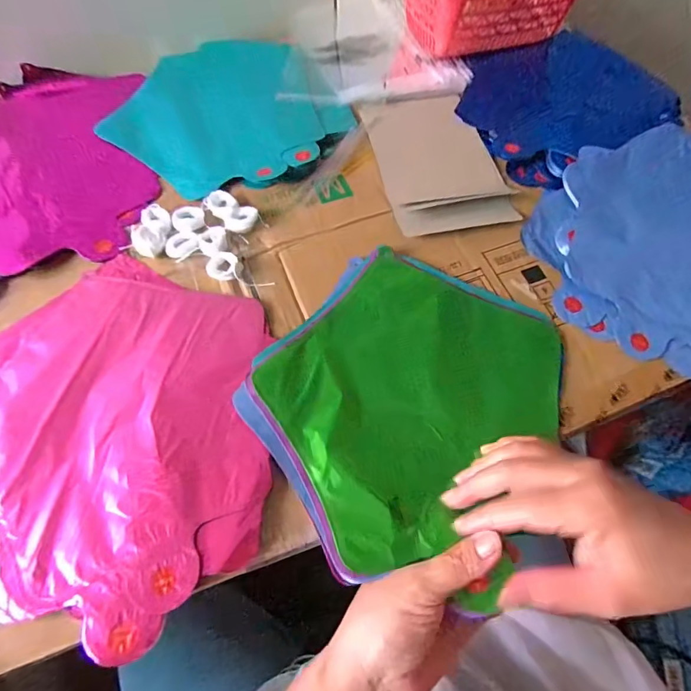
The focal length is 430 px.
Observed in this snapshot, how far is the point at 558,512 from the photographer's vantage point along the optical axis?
238mm

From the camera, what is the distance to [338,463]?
30.8cm

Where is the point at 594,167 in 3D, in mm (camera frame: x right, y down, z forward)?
(246, -176, 427)

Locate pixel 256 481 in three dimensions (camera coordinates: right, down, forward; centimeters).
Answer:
(-6.2, 9.6, 30.2)

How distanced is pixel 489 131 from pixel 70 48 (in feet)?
1.70

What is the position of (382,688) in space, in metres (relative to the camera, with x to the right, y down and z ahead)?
(0.021, 0.192, 0.242)

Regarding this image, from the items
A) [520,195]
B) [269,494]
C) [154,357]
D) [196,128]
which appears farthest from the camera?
[196,128]

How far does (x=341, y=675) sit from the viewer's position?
9.60 inches

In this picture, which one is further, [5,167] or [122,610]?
[5,167]

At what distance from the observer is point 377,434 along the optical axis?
32.0 centimetres

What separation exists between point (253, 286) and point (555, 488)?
0.896 ft

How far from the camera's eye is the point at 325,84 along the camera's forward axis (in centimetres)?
49.9

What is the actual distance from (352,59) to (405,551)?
0.54 meters

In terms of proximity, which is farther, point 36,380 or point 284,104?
point 284,104

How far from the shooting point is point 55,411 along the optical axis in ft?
1.05

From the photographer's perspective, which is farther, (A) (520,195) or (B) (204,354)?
(A) (520,195)

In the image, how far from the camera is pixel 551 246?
1.289ft

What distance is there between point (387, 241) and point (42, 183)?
1.133ft

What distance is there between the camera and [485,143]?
17.96 inches

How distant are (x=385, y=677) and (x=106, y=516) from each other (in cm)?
19.9

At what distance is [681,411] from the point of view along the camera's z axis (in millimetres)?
556

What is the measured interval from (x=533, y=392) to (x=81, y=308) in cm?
37.4

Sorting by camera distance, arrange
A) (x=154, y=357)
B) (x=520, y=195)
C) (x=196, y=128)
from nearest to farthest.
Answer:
(x=154, y=357) < (x=520, y=195) < (x=196, y=128)
